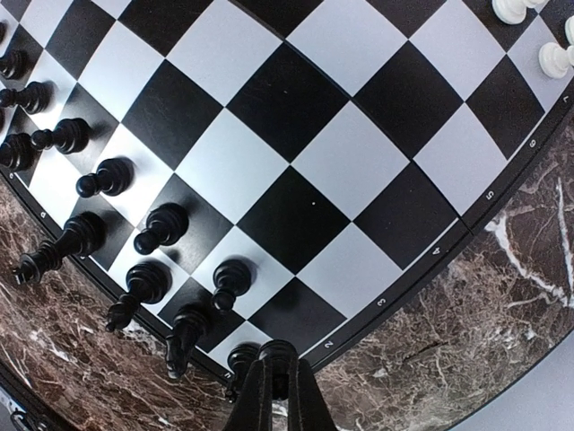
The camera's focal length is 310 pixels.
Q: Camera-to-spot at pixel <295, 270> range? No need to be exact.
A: 0.12 meters
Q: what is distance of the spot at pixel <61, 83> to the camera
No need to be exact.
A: 0.11 meters
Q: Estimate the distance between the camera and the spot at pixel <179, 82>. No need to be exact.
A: 0.10 meters
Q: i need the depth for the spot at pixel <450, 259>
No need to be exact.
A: 0.11 meters
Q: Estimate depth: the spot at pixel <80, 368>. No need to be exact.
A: 0.18 meters
